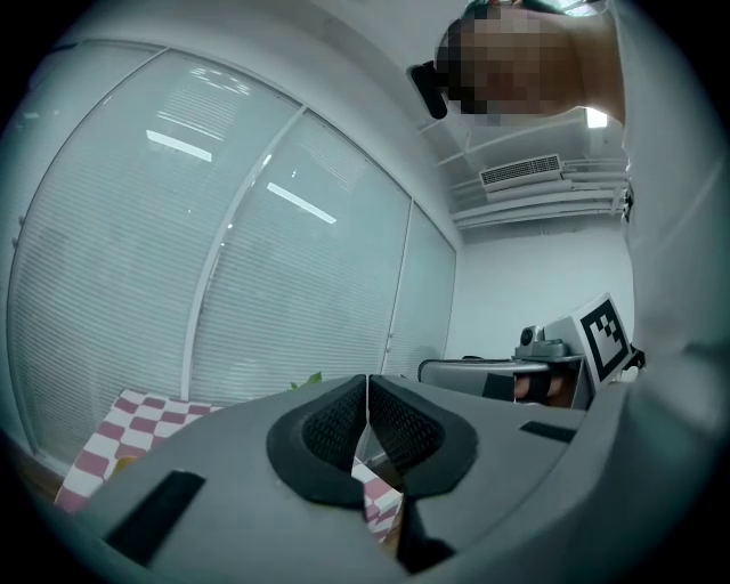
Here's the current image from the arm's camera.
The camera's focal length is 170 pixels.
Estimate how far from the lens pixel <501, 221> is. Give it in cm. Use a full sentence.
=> From where the picture was taken, pixel <501, 221> is about 162 cm away.
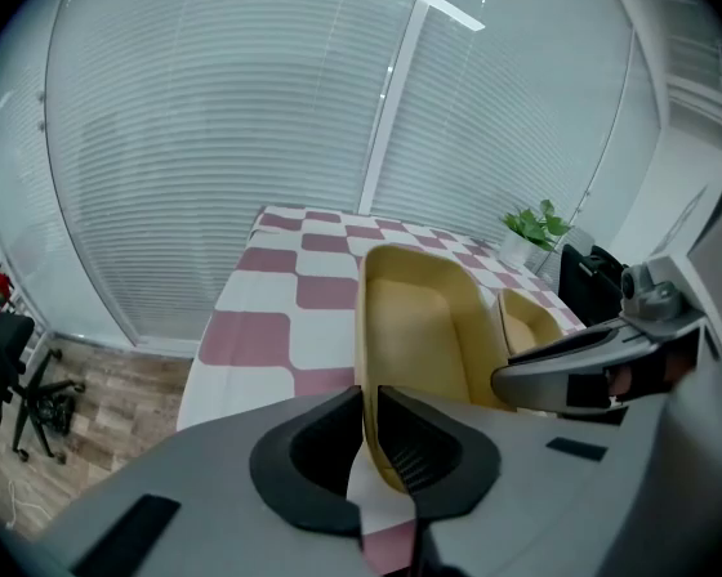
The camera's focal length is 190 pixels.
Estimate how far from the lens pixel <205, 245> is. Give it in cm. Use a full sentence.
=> From where the picture was taken, pixel <205, 245> is about 48 cm away.
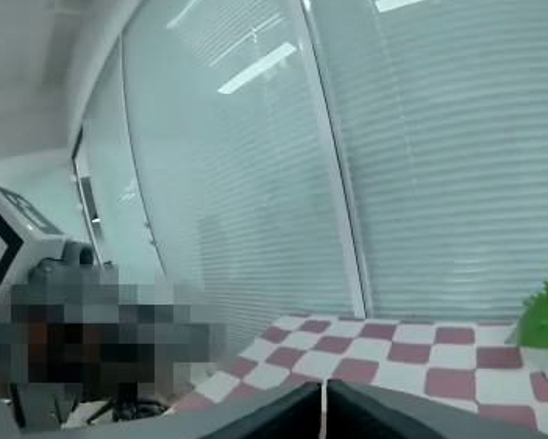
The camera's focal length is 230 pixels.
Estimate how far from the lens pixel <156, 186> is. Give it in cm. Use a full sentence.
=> From where the picture was taken, pixel <156, 186> is about 112 cm away.
